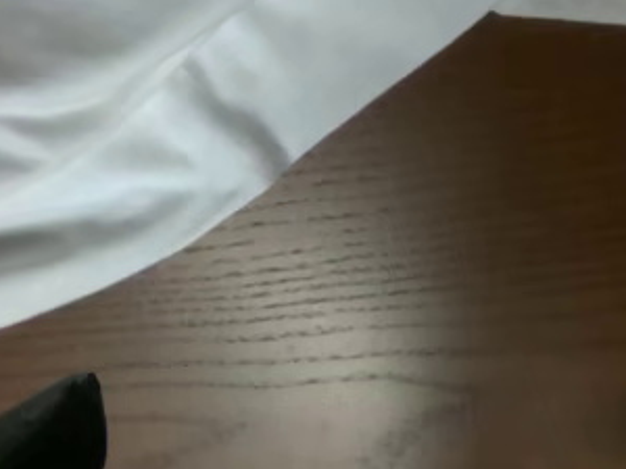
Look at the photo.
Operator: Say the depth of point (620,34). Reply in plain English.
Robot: Close to 18.9cm.
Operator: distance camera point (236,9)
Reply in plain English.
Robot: Its depth is about 19.9cm.
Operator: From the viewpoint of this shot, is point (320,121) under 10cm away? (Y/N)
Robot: N.
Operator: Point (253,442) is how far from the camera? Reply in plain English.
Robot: 26.2cm.
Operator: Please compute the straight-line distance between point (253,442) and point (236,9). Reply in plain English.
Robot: Best guess: 15.7cm.
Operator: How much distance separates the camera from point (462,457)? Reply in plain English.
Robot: Roughly 25.6cm.
